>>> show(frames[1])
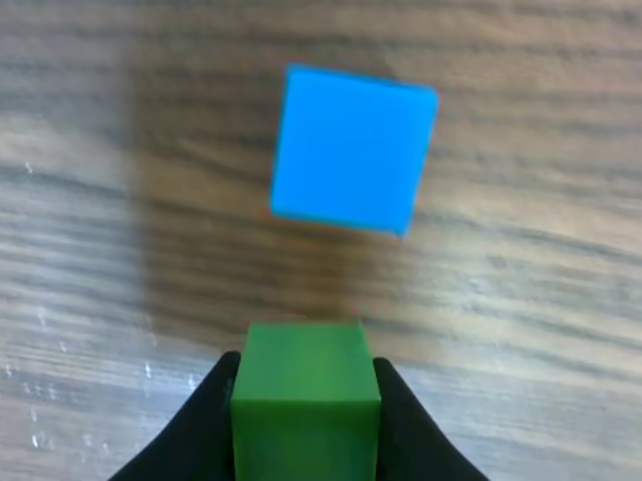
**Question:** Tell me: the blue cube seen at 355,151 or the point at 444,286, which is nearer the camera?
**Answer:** The blue cube seen at 355,151, I think.

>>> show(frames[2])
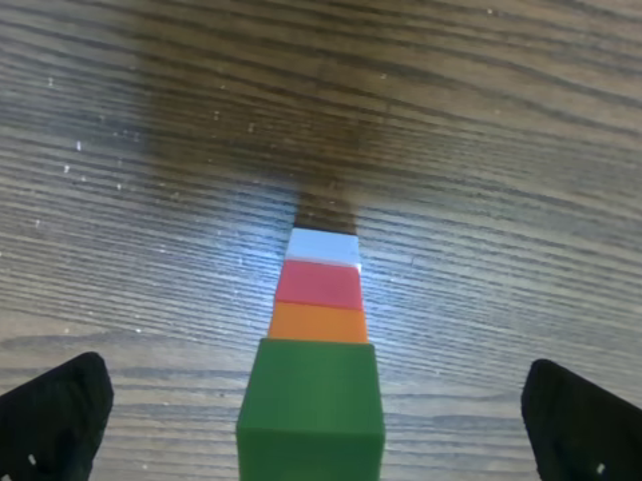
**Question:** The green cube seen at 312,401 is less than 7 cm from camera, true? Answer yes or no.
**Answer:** no

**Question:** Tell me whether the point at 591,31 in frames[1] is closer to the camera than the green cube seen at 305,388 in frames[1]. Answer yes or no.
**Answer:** no

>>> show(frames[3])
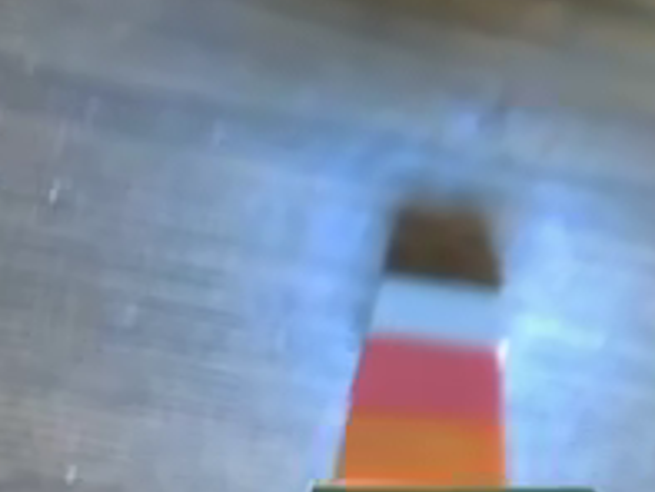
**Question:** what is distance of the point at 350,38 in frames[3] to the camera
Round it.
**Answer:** Close to 21 cm.

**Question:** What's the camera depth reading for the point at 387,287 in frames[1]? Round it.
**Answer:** It's roughly 12 cm from the lens.

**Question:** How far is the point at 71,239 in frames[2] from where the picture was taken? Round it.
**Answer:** Around 17 cm.

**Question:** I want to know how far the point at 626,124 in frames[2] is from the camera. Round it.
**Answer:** The point at 626,124 in frames[2] sits about 15 cm away.

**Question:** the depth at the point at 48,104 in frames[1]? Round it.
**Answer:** Roughly 10 cm.

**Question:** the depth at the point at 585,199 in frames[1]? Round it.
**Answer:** 11 cm or so.

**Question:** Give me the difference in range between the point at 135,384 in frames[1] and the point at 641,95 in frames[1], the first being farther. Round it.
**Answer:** Looks like 2 cm.

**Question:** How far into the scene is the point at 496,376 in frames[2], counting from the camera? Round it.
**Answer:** 19 cm from the camera.

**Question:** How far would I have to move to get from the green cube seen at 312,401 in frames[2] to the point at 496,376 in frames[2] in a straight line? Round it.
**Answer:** The distance is about 13 cm.

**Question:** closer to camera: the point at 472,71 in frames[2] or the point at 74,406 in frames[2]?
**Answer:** the point at 74,406 in frames[2]

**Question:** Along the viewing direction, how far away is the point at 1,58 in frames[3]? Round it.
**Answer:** Looks like 22 cm.

